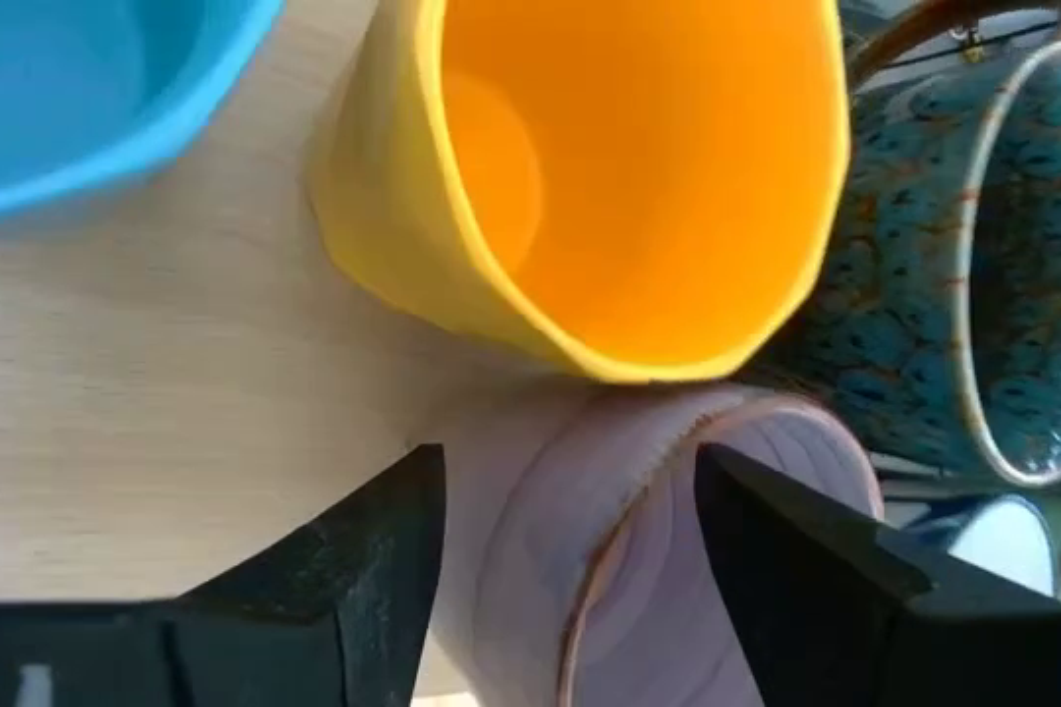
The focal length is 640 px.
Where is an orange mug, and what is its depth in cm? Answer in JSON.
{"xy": [576, 160], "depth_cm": 17.2}
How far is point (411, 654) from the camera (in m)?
0.083
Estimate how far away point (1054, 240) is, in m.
0.184
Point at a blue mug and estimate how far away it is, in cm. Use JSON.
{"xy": [957, 340], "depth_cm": 12.3}
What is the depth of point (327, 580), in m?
0.061
